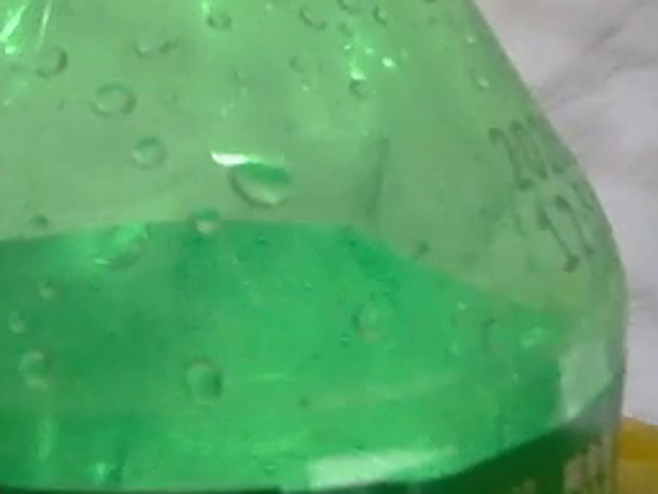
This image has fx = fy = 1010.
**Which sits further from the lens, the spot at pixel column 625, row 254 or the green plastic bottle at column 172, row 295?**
the spot at pixel column 625, row 254

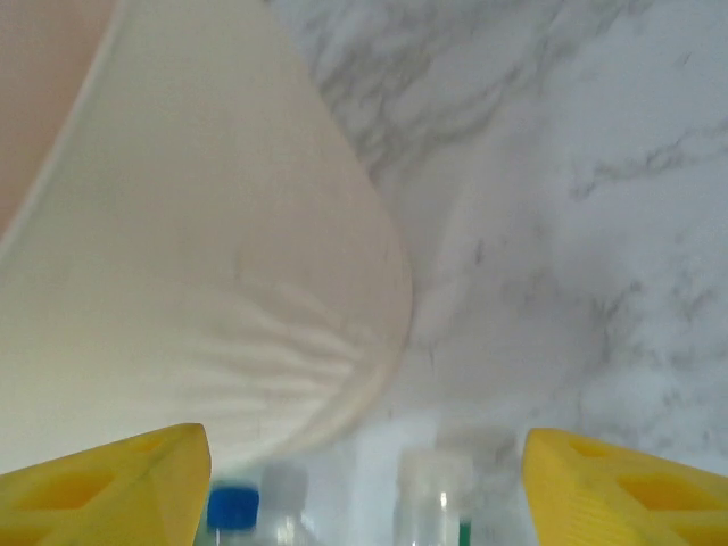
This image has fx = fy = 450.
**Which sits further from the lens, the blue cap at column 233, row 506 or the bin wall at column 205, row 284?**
the blue cap

